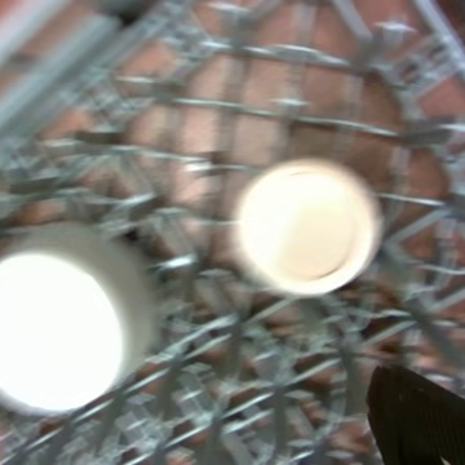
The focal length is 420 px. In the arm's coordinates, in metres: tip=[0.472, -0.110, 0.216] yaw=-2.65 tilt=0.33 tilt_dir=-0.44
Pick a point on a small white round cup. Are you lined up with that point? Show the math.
Small white round cup: pixel (308, 226)
Spot straight below the gripper: (232, 233)
Gap right in the picture ≈ 0.038 m
Gap up in the picture ≈ 0.023 m
Picture right, in the arm's axes = (cos(yaw), sin(yaw)) = (cos(-2.65), sin(-2.65)) = (-0.882, -0.472)
Picture up, in the arm's axes = (-sin(yaw), cos(yaw)) = (0.472, -0.882)
Move = gap right × picture right + gap up × picture up = 0.038 × (-0.882, -0.472) + 0.023 × (0.472, -0.882) = (-0.023, -0.038) m
Goal = tip + move = (0.472, -0.110) + (-0.023, -0.038) = (0.449, -0.148) m
Distance to move = √((-0.023)² + (-0.038)²) = 0.044 m
Lined up (within 0.02 m)? 0.044 ≥ 0.02, so no
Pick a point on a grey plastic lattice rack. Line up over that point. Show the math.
Grey plastic lattice rack: pixel (461, 310)
Spot straight below the gripper: (232, 233)
Gap right in the picture ≈ 0.149 m
Gap up in the picture ≈ -0.044 m
Picture right, in the arm's axes = (cos(yaw), sin(yaw)) = (cos(-2.65), sin(-2.65)) = (-0.882, -0.472)
Picture up, in the arm's axes = (-sin(yaw), cos(yaw)) = (0.472, -0.882)
Move = gap right × picture right + gap up × picture up = 0.149 × (-0.882, -0.472) + (-0.044) × (0.472, -0.882) = (-0.152, -0.032) m
Goal = tip + move = (0.472, -0.110) + (-0.152, -0.032) = (0.320, -0.142) m
Distance to move = √((-0.152)² + (-0.032)²) = 0.155 m
Lined up before moving (within 0.02 m)? 0.155 ≥ 0.02, so no
